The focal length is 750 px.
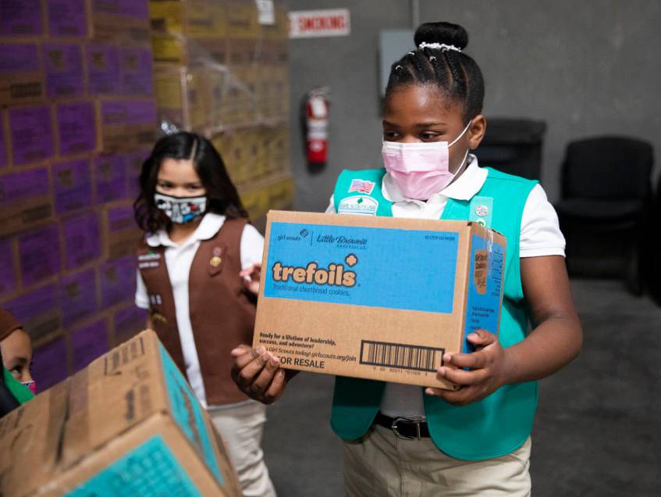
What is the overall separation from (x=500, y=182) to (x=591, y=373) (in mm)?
2696

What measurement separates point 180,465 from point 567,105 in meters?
4.90

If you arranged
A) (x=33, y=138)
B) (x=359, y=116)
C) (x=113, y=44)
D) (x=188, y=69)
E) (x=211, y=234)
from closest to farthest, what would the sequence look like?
1. (x=211, y=234)
2. (x=33, y=138)
3. (x=113, y=44)
4. (x=188, y=69)
5. (x=359, y=116)

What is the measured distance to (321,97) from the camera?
18.3 feet

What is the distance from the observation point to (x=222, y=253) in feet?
6.64

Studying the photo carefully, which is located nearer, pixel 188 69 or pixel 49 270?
pixel 49 270

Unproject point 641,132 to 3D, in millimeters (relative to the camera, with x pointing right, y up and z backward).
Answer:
(2108, 787, -5099)

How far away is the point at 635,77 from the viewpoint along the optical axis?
5.03m

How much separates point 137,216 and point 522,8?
12.3 ft

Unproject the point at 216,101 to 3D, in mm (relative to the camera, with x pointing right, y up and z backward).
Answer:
(-624, 806, -4124)

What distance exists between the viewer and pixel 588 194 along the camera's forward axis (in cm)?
511

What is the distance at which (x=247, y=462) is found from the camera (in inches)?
81.5

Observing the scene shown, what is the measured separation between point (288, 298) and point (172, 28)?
2.93m

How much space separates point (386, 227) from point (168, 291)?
1034 mm

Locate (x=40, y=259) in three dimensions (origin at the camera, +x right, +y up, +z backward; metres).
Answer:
(-1.02, -0.04, -2.66)

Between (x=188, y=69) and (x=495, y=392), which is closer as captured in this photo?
(x=495, y=392)

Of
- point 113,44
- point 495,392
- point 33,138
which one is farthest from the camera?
point 113,44

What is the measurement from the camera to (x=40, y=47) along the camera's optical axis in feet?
8.58

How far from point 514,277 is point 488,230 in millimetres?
133

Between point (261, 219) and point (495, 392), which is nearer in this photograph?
point (495, 392)

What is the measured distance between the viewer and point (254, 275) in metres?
1.82

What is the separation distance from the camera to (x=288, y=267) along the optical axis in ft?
3.91

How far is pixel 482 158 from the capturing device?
4.81 meters
